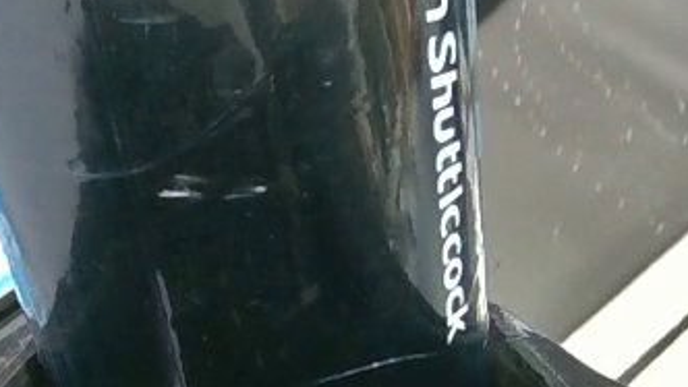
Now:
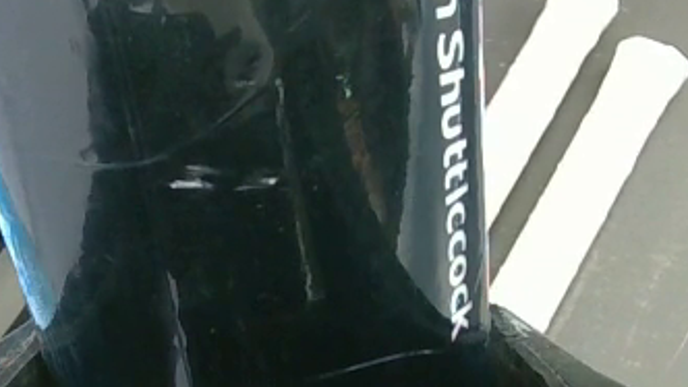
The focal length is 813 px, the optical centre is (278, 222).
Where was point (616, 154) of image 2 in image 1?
out of view
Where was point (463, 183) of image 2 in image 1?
moved
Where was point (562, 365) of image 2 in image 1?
on the gripper
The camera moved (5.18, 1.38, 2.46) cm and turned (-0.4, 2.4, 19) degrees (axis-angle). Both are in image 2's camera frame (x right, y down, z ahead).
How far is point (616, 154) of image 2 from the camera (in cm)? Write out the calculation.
Same point in image 1: out of view, so can't triangulate
Estimated depth ≈ 32.9 cm
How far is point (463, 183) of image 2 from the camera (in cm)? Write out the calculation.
Same point in image 1: it moved, so can't triangulate
Estimated depth ≈ 9.7 cm
